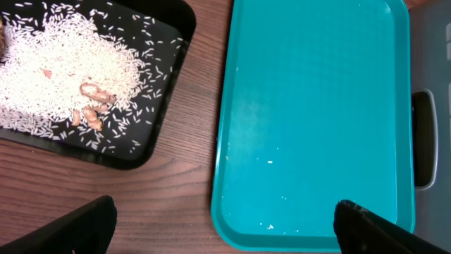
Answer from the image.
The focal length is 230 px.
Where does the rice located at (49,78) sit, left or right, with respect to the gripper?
Left
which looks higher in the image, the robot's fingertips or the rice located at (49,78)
The rice located at (49,78)
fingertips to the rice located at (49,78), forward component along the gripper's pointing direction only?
About 15.3 cm
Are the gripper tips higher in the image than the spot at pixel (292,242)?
Yes
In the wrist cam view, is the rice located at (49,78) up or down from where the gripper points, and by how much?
1.6 cm up
